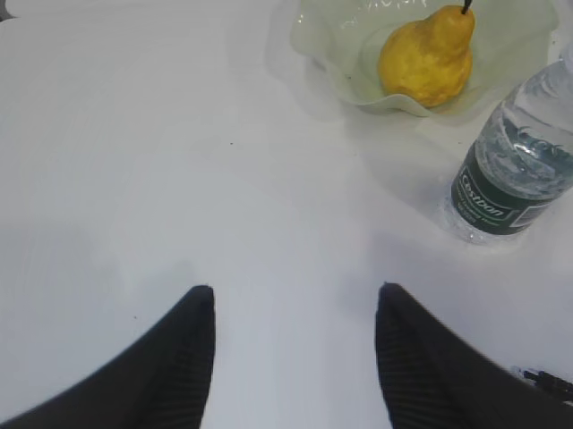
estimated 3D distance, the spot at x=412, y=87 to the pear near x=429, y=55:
0.026 m.
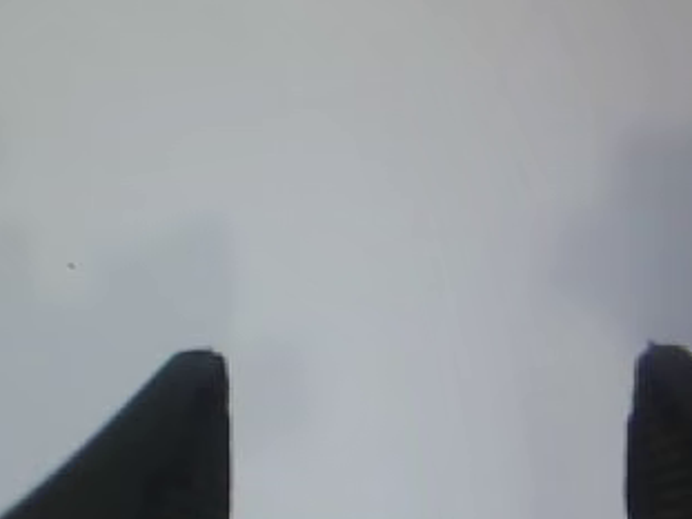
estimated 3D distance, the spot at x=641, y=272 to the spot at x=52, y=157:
0.176 m.
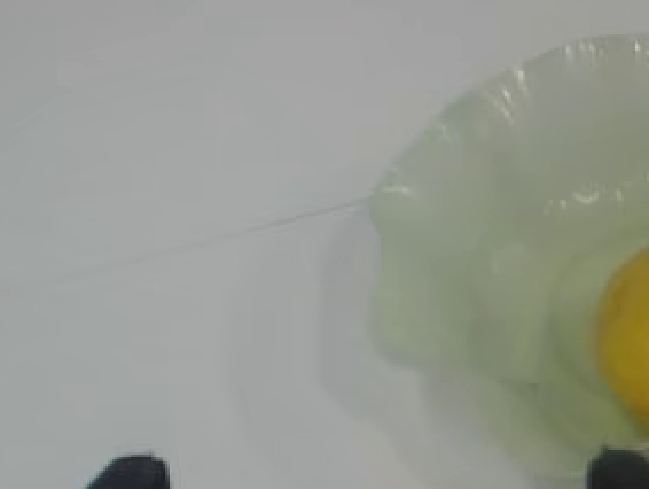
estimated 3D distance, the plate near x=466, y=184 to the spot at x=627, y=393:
0.123 m.
